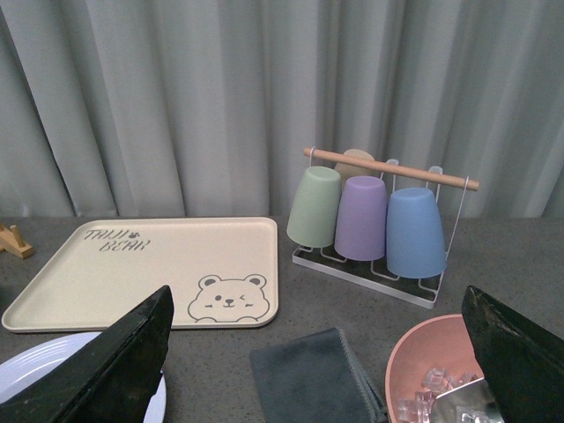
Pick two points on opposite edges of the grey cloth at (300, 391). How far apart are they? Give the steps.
Physical size ~ 12.4 cm
Edge pixels: (260, 403), (366, 373)
Size in the image = sqrt((366 - 260)**2 + (403 - 373)**2) = 110 px
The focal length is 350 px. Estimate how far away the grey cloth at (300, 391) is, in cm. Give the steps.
Distance = focal length * physical size / size in the image = 350 * 12.4 / 110 = 39.5 cm
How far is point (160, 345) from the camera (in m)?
0.090
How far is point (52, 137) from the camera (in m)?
0.616
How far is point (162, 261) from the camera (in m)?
0.601
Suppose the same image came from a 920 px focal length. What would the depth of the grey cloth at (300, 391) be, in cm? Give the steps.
Distance = focal length * physical size / size in the image = 920 * 12.4 / 110 = 103.7 cm
